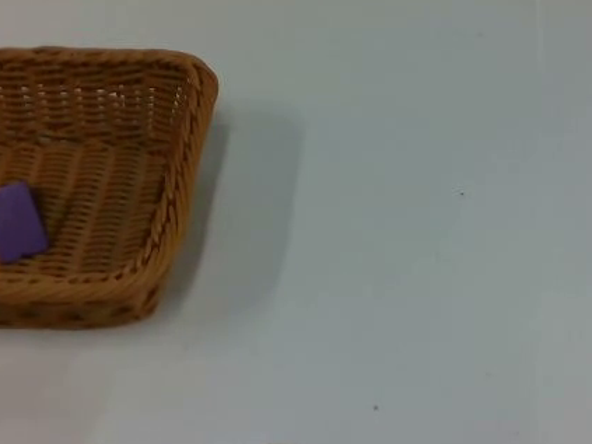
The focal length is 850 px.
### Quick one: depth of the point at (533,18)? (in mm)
It's 685 mm away.

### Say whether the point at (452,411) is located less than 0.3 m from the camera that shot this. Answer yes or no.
No.

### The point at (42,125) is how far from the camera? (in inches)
23.1 in or so.

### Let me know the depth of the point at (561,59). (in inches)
It's about 25.4 in away.

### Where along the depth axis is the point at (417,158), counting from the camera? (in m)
It's roughly 0.574 m from the lens.

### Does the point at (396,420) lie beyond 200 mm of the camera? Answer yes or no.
Yes.

